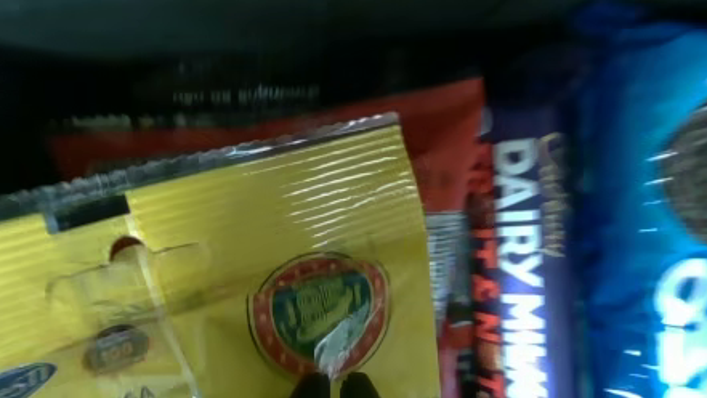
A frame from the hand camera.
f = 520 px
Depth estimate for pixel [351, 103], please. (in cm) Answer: Approximately 14.4 cm
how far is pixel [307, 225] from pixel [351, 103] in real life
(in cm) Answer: Approximately 5.7 cm
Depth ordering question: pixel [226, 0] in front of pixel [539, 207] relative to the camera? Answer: Yes
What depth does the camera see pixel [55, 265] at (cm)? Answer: Approximately 8.1 cm
